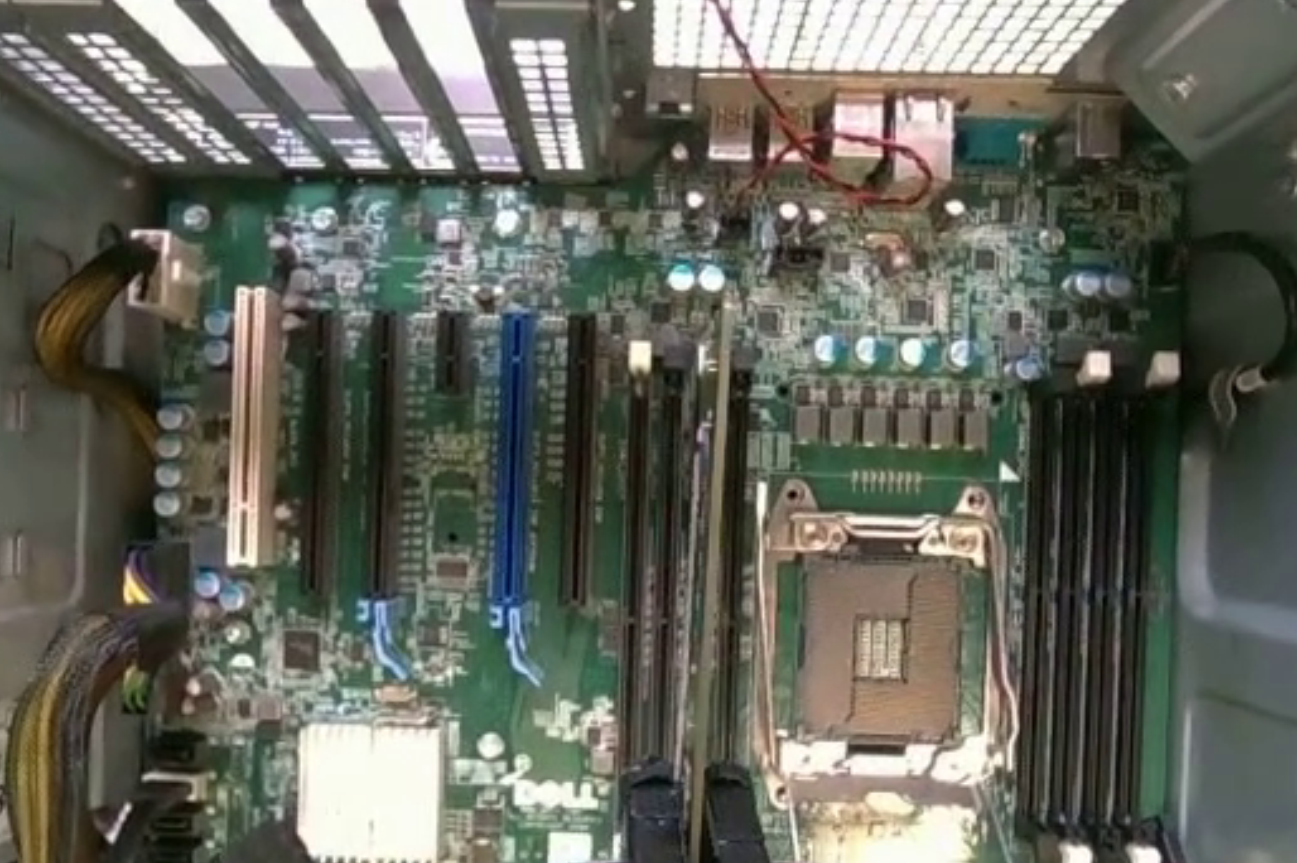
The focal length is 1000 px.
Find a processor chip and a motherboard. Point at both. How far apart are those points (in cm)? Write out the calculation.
Processor chip: pixel (879, 675), depth ≈ 30.8 cm
Motherboard: pixel (553, 488), depth ≈ 31.3 cm
Gap in the image plane ≈ 11.7 cm
Depth gap = 31.3 - 30.8 = 0.5 cm
Distance = √(gap in the image plane² + depth gap²) = √(11.7² + 0.5²) = 11.7 cm
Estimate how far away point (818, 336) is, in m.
0.306
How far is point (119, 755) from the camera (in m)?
0.310
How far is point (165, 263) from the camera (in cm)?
29.2
